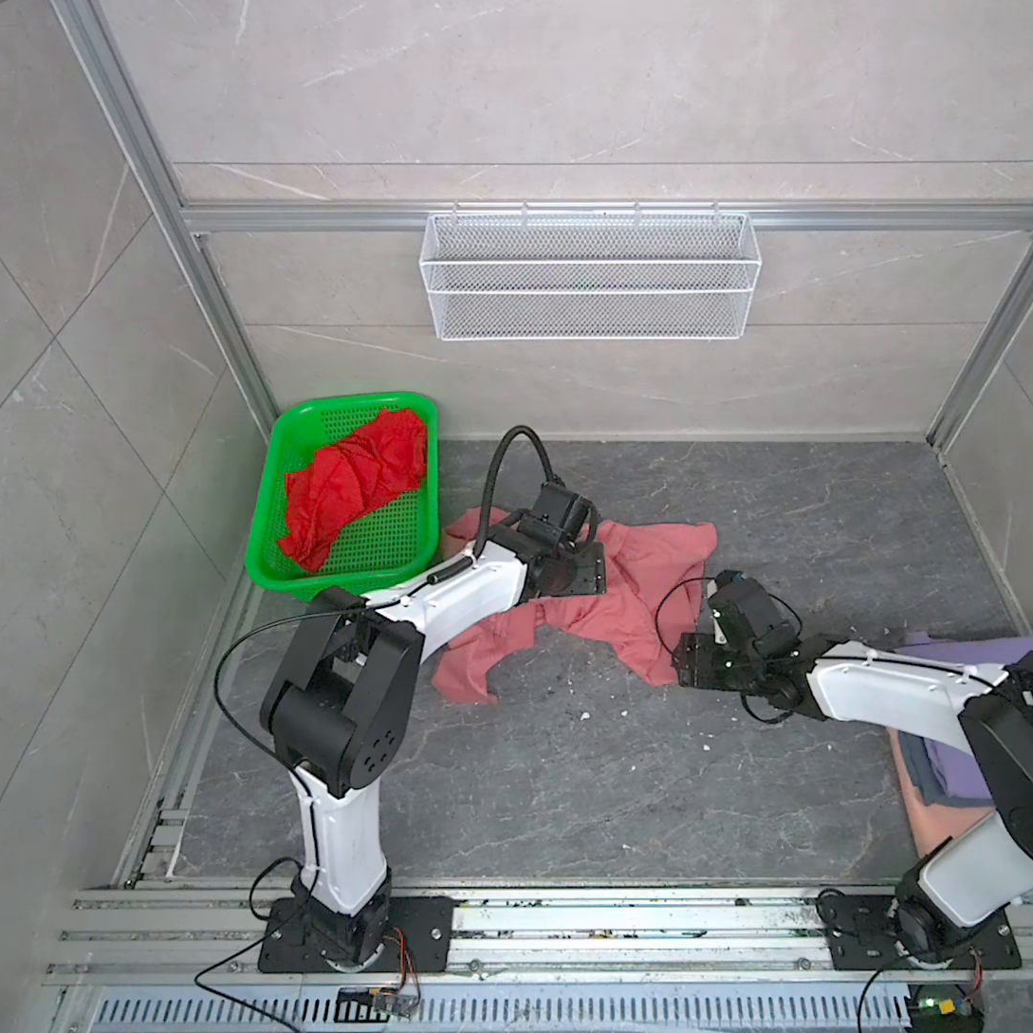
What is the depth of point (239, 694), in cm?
93.2
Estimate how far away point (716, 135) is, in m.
0.86
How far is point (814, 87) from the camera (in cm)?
82.5
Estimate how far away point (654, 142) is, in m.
0.87
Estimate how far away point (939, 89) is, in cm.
83.2
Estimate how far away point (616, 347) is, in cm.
111.8
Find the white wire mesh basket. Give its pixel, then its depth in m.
(482, 285), 0.898 m
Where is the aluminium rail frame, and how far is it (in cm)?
(610, 944), 75.4 cm
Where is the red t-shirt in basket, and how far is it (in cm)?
(392, 452), 114.7 cm
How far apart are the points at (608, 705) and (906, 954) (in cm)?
41.7
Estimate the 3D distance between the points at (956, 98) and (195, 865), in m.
1.28
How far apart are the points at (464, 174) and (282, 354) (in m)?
0.44
